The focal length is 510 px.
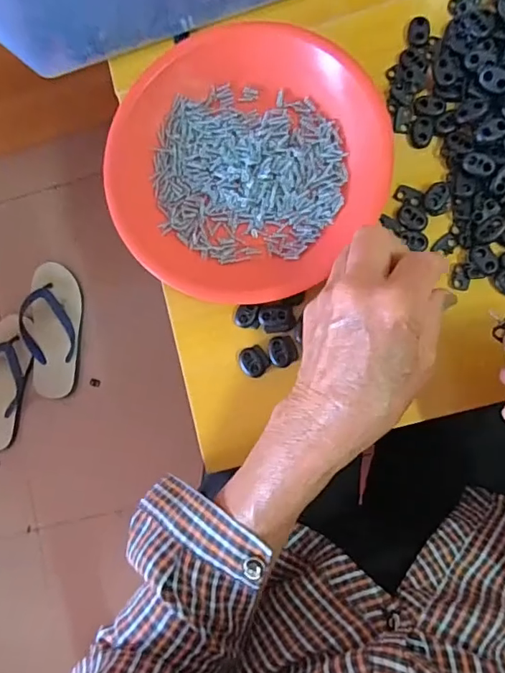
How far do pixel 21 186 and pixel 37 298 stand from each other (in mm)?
219

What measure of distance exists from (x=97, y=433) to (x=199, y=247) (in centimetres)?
61.5

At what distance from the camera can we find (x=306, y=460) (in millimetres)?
273

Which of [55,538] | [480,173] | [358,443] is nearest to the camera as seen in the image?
[358,443]

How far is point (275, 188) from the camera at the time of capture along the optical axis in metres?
0.359

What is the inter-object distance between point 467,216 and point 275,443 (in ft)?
0.666

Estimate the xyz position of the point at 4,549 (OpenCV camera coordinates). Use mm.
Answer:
(-422, 362, 862)

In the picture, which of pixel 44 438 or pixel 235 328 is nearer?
pixel 235 328

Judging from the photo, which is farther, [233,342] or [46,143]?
[46,143]

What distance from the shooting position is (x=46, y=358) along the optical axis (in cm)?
87.2

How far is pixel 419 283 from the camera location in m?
0.266

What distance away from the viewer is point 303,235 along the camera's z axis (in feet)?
1.171

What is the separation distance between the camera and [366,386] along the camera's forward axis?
0.264 meters

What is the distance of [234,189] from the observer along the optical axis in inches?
14.29

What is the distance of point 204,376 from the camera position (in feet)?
1.190

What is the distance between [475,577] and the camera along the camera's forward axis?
34.5 cm

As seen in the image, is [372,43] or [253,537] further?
[372,43]

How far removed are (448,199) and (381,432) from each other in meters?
0.175

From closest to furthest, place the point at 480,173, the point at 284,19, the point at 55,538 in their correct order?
the point at 480,173, the point at 284,19, the point at 55,538

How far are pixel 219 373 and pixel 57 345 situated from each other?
1.952ft

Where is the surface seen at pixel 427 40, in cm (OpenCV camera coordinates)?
(12.4, -21.0, 35.9)

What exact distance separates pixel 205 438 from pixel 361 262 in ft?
0.539

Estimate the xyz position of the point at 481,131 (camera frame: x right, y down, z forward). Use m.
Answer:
(0.150, -0.134, 0.333)
